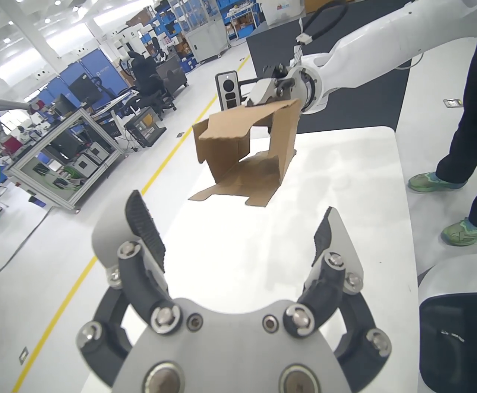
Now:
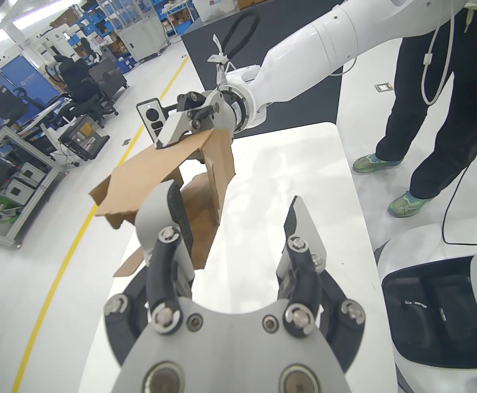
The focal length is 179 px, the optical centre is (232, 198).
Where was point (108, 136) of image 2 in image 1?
[165, 128]
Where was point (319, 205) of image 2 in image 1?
[365, 204]
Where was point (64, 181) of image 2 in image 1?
[123, 163]
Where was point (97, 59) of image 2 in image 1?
[163, 58]
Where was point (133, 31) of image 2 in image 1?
[199, 33]
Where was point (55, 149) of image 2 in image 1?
[120, 133]
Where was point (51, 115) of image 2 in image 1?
[120, 104]
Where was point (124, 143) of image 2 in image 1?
[178, 135]
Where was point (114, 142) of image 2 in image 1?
[169, 134]
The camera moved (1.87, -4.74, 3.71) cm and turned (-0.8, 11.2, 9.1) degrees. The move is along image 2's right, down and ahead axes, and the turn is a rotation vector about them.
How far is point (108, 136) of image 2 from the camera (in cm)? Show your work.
Match in image 1: (165, 128)
Lens distortion: too large to triangulate
Depth ≈ 262.4 cm
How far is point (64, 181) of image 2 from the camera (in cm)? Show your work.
Match in image 1: (123, 163)
Lens distortion: too large to triangulate
Depth ≈ 240.1 cm
